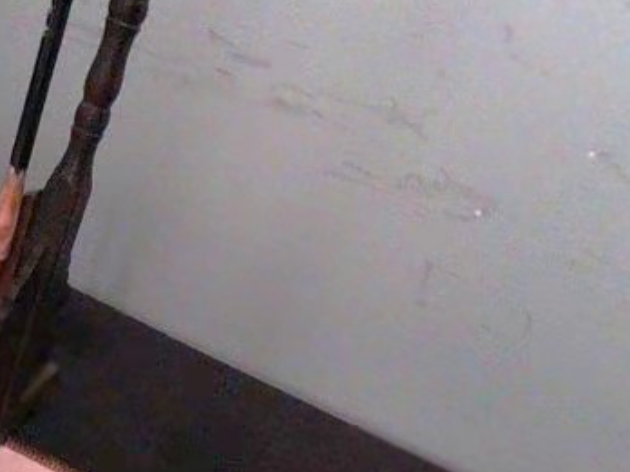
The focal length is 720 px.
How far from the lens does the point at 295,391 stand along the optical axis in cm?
46.0

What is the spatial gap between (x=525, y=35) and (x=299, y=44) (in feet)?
0.382

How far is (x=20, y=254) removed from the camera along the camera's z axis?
0.267 metres

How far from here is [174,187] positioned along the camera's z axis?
43.6 centimetres

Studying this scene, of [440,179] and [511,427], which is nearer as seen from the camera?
[440,179]

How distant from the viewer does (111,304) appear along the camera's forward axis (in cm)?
46.7

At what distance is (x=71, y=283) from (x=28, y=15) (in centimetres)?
17.2

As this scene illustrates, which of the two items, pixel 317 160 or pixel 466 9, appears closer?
pixel 466 9

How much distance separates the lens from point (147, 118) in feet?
1.399

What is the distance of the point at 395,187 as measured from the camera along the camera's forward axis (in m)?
0.413

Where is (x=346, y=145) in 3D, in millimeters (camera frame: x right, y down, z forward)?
(17, -51, 411)

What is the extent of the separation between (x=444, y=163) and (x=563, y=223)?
72 millimetres

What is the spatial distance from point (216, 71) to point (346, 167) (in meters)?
0.093

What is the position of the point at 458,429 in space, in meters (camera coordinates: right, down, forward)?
(0.089, 0.121, 0.448)

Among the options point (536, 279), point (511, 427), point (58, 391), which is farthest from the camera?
point (511, 427)

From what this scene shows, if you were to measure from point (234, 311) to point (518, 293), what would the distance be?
171 millimetres

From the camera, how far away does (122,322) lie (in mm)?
447

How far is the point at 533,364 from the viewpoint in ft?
1.407

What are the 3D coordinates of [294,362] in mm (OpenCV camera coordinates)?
(-14, 82, 455)

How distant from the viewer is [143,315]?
0.465 metres

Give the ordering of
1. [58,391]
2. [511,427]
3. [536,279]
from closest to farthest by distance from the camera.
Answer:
1. [58,391]
2. [536,279]
3. [511,427]

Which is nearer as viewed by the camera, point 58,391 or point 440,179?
point 58,391

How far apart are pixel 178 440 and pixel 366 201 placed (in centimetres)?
17.1
